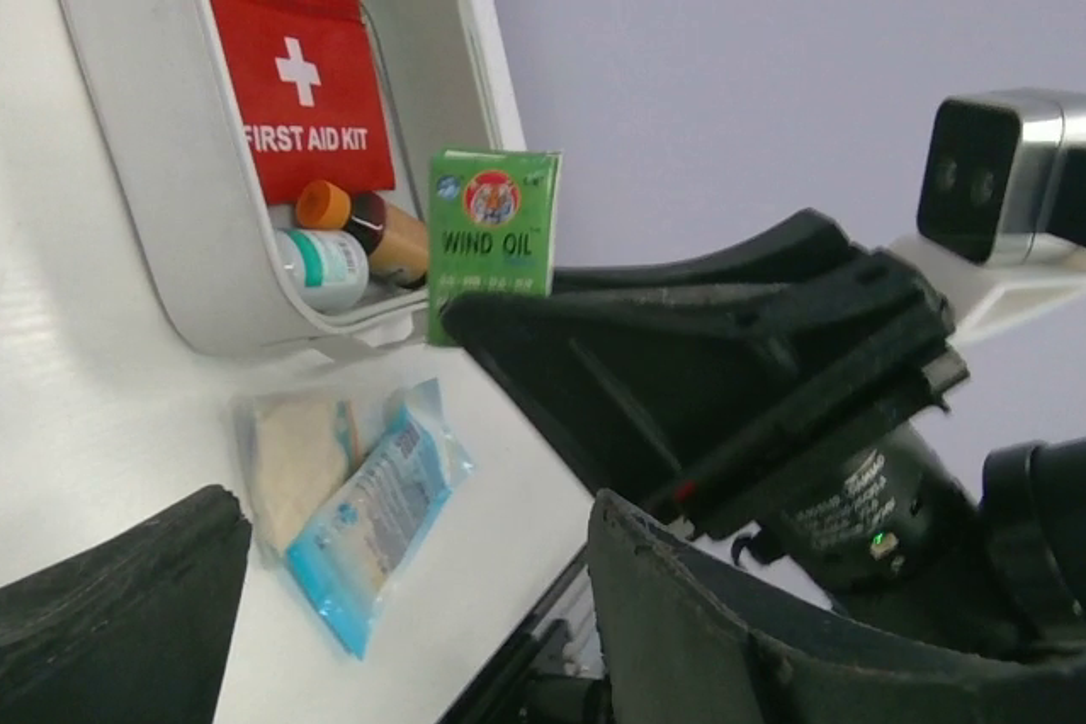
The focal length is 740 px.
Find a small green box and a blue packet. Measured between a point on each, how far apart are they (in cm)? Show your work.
Small green box: pixel (493, 187), depth ≈ 19.9 cm
Blue packet: pixel (359, 539), depth ≈ 44.4 cm
Difference in the image plane ≈ 14.9 cm
Depth difference = 44.4 - 19.9 = 24.5 cm
Total distance = √(difference in the image plane² + depth difference²) = √(14.9² + 24.5²) = 28.7 cm
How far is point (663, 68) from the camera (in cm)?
70.2
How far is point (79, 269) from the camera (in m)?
0.33
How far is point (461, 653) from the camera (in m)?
0.54
